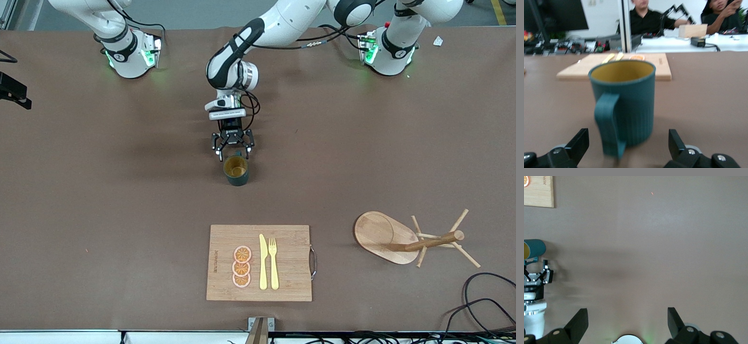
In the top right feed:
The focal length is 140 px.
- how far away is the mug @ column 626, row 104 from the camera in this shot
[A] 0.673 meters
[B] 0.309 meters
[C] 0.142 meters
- [C]
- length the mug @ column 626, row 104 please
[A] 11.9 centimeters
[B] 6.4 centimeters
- [A]
